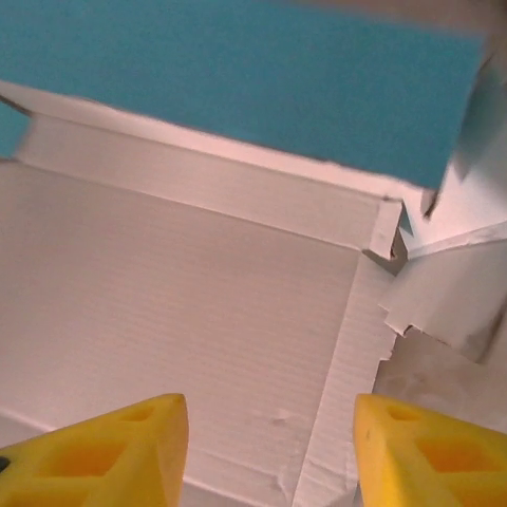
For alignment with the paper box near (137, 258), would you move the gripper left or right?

left

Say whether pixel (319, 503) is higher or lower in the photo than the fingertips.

lower

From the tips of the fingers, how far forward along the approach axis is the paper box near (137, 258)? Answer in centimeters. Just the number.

12.5

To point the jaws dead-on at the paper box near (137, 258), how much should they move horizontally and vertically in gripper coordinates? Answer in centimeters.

6.8 left; 2.1 down

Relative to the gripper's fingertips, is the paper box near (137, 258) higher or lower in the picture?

higher

